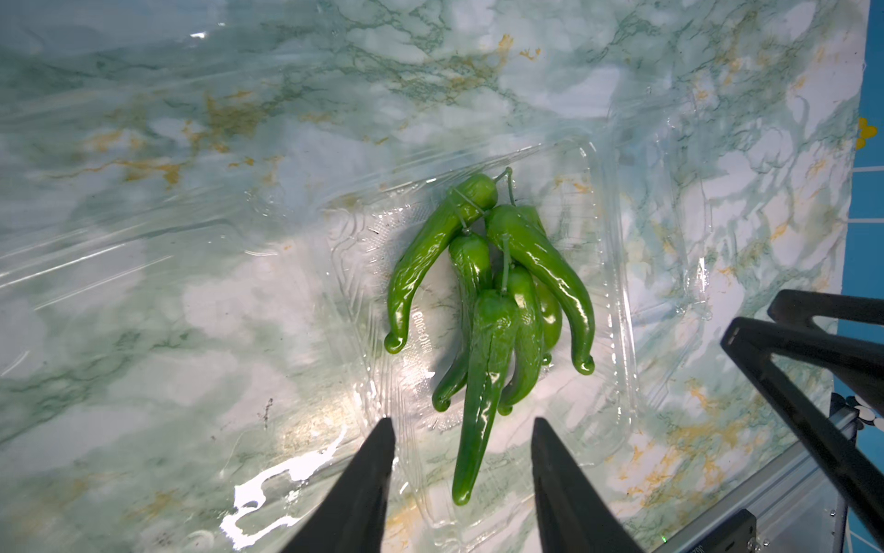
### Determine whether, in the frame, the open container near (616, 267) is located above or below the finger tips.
Above.

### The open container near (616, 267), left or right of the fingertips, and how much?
11.8 cm to the right.

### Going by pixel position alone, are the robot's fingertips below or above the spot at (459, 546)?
Above.

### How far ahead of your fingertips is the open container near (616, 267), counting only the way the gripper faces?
Around 13.9 cm.

